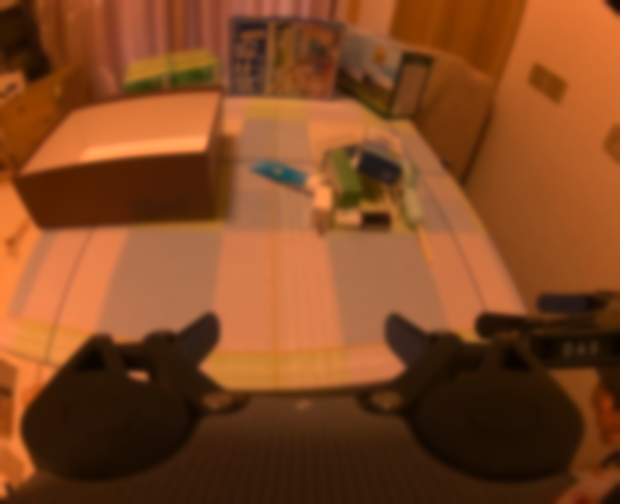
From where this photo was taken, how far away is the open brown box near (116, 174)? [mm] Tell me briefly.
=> Somewhere near 307 millimeters.
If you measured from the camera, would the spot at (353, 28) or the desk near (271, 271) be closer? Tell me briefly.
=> The desk near (271, 271) is in front.
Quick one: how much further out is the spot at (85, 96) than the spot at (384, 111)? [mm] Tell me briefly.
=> About 609 millimeters further away.
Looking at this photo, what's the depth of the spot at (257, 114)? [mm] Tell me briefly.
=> Roughly 630 millimeters.
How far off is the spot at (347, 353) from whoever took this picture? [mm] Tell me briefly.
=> Estimated at 303 millimeters.
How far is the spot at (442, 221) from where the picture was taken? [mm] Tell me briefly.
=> Roughly 468 millimeters.
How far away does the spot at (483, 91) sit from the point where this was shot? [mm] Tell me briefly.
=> The camera is 781 millimeters from the spot at (483, 91).
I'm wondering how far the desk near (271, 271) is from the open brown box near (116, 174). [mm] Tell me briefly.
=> Somewhere around 241 millimeters.
